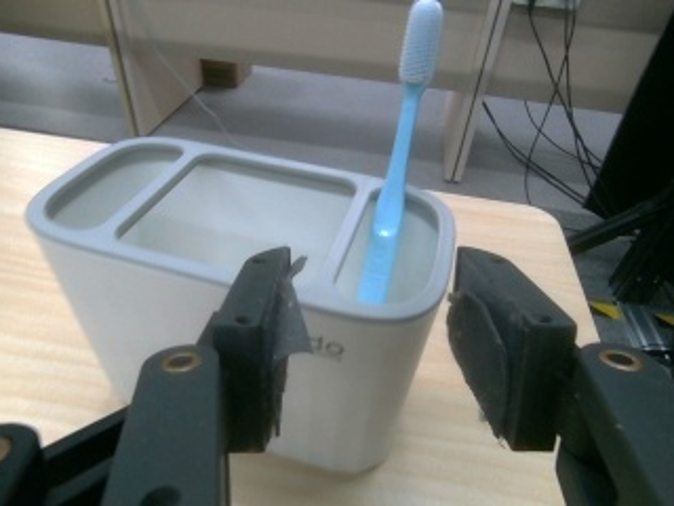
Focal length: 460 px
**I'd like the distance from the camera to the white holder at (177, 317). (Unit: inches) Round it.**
I'd say 6 inches.

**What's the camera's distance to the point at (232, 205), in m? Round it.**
It's 0.22 meters away.

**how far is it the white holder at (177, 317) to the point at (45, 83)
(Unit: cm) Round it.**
Around 242 centimeters, point to point.

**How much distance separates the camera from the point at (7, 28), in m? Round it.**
1.53 meters or so.

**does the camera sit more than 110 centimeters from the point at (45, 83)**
yes

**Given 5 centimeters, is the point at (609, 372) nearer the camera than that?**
no

